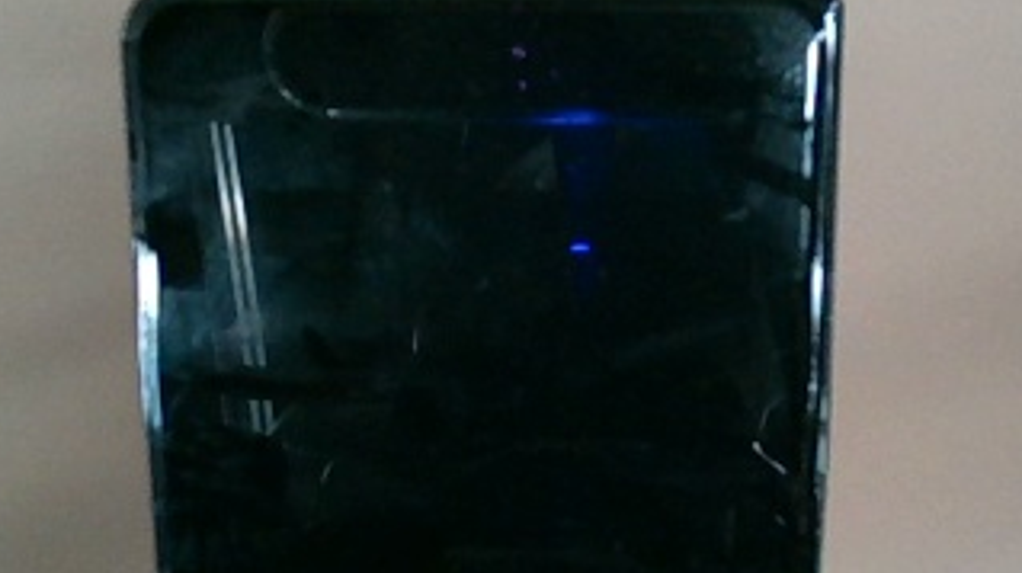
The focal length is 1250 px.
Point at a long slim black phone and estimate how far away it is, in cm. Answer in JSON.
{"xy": [482, 238], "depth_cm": 11.9}
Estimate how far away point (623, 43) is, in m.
0.12
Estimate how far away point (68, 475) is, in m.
0.30
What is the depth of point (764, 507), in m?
0.12
